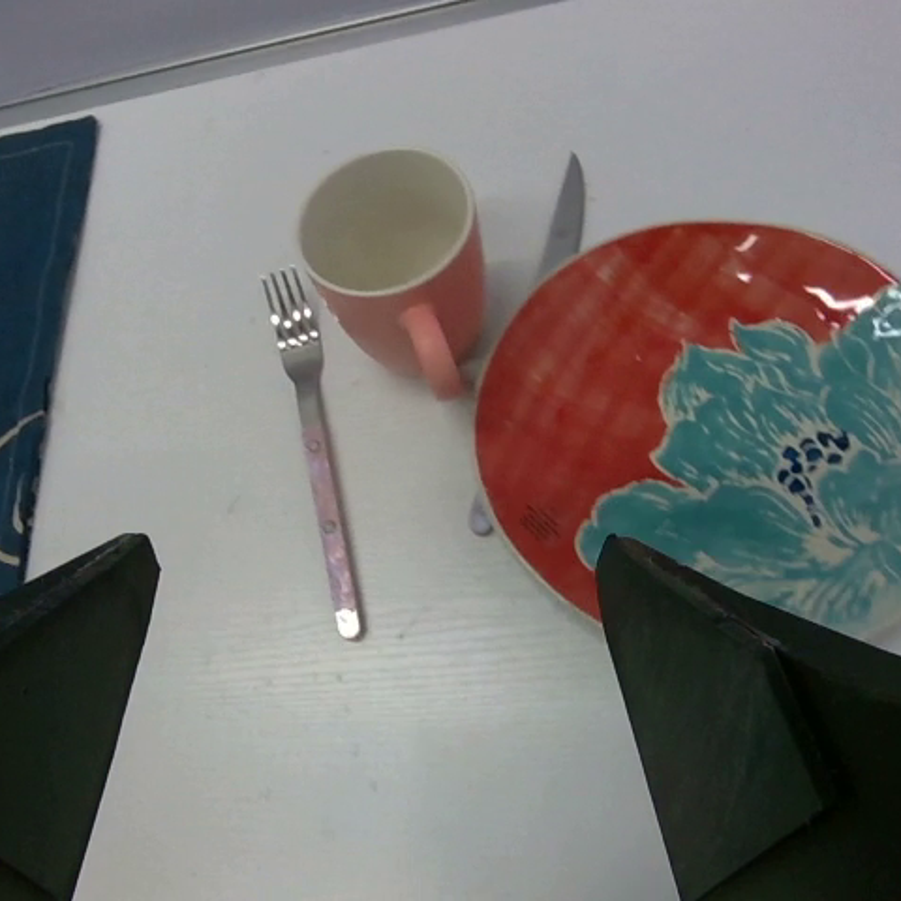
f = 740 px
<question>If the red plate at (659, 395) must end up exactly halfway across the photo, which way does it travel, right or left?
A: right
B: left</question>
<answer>B</answer>
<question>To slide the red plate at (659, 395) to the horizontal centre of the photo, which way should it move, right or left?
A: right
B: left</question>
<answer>B</answer>
